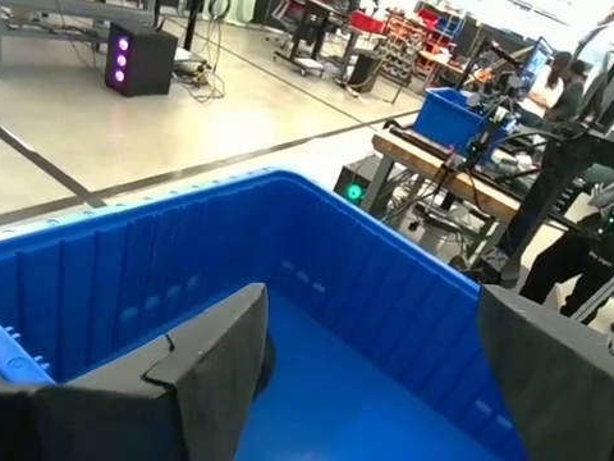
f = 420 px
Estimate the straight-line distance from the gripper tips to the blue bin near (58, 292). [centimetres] roughly 38.4 cm
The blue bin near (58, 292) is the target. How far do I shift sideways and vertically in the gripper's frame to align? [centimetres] 27.4 cm left and 12.4 cm down
